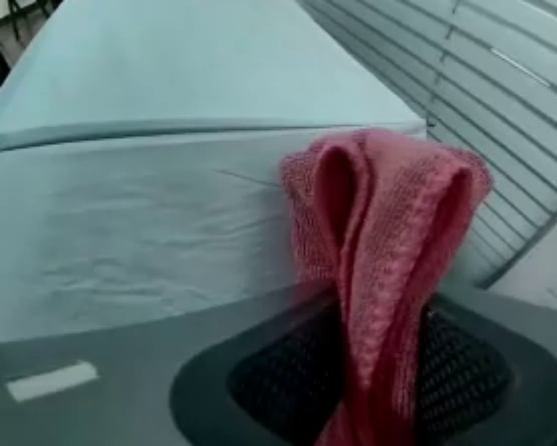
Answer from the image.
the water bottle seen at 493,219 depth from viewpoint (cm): not in the image
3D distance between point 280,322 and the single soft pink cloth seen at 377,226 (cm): 4
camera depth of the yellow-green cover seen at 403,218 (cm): no yellow-green cover in view
